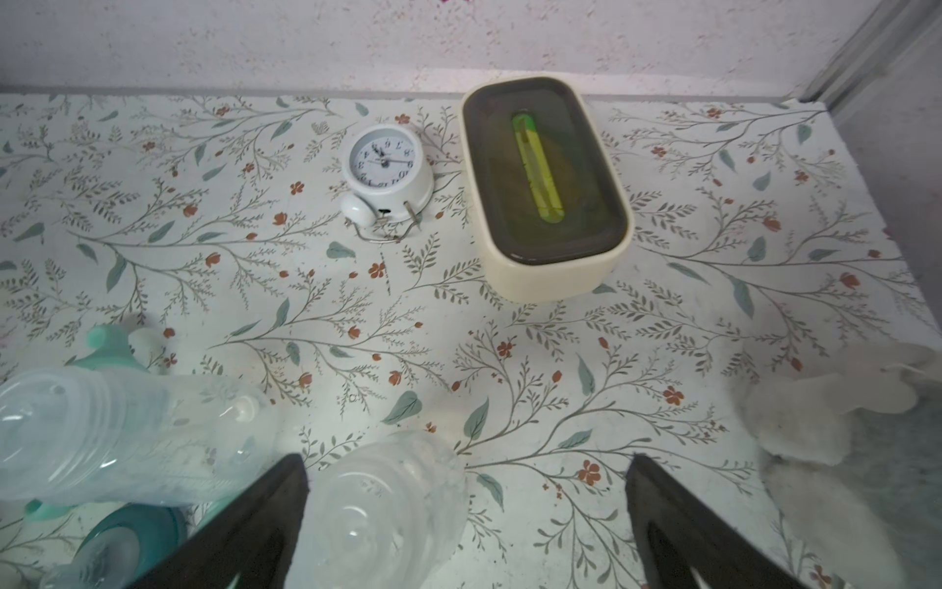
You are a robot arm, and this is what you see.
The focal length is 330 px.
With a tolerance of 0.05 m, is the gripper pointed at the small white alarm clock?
no
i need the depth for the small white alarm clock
Approximately 0.330 m.
